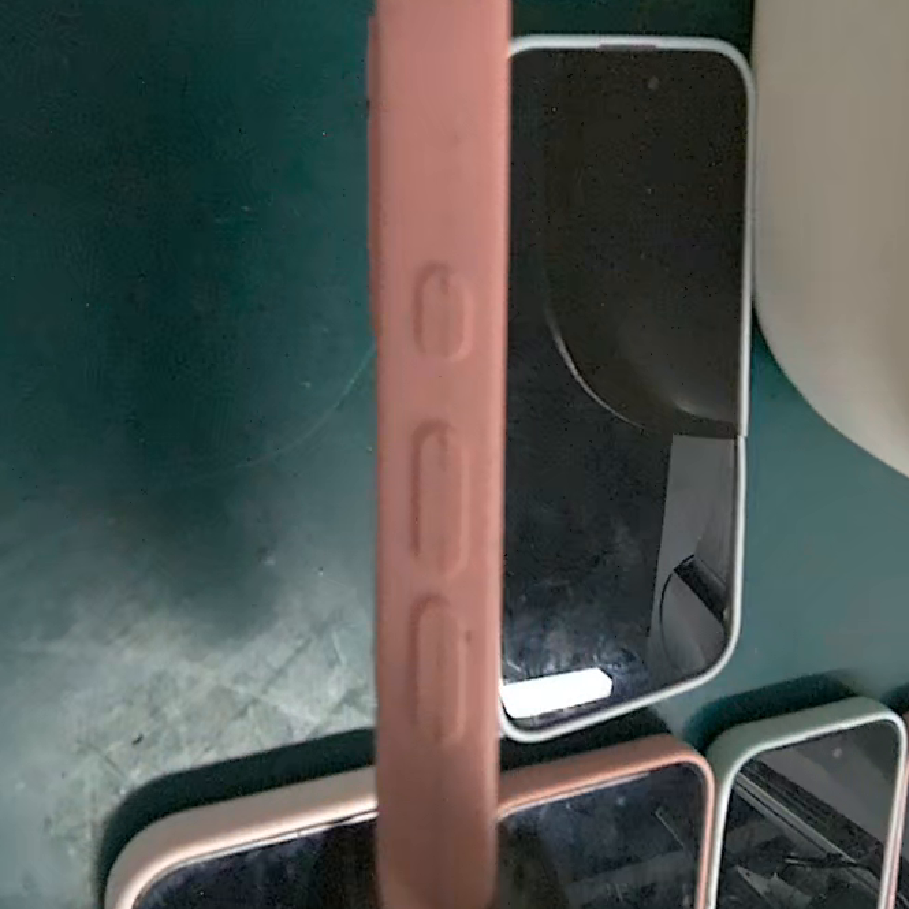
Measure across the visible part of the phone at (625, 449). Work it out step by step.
Real size ≈ 15.0 cm
Endpoints: (622, 713), (632, 39)
Apparent size = √((632 - 622)² + (713 - 39)²) = 674 px
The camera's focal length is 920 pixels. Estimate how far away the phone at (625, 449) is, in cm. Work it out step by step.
Depth = focal length × real size / apparent size = 920 × 15.0 / 674 = 20.5 cm
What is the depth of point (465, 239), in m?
0.072
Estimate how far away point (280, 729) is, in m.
0.194
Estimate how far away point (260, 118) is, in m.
0.173
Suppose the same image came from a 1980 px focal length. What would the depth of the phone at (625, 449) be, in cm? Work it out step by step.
Depth = focal length × real size / apparent size = 1980 × 15.0 / 674 = 44.1 cm
